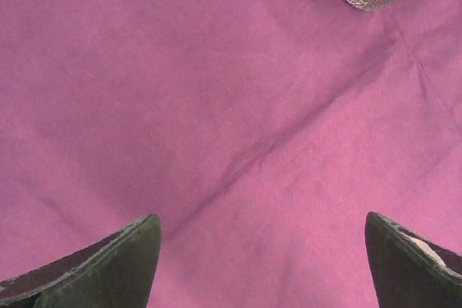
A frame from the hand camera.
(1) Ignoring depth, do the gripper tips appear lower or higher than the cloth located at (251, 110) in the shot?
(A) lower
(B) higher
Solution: A
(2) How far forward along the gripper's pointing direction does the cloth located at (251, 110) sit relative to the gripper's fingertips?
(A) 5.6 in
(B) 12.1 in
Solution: A
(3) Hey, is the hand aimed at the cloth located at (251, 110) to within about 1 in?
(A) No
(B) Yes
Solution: A
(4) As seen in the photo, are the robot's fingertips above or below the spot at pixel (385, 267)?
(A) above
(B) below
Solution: A
